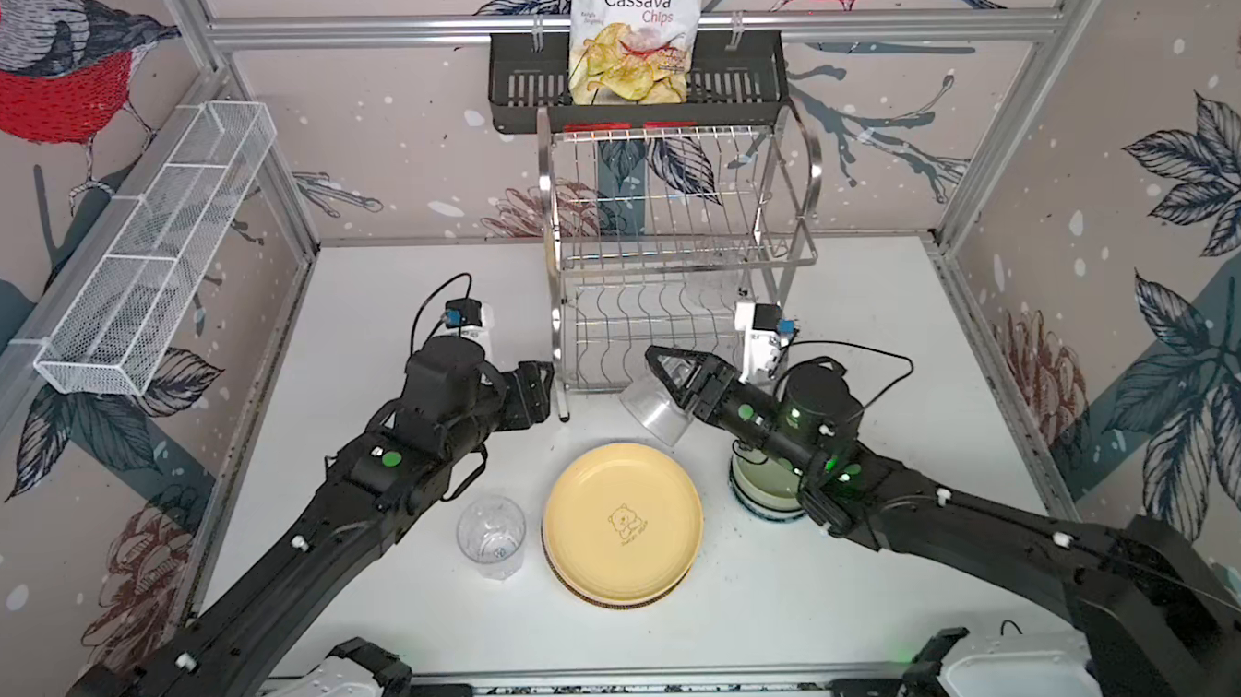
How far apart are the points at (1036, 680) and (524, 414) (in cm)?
49.3
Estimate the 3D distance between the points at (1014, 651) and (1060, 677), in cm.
6.8
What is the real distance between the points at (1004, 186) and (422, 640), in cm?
112.6
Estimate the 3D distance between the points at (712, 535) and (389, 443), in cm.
48.7
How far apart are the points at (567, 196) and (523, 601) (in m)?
0.68
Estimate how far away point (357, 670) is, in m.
0.64
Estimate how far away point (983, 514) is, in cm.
53.4
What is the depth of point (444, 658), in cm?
80.5
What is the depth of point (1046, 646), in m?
0.55
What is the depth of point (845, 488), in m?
0.63
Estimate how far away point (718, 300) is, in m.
1.08
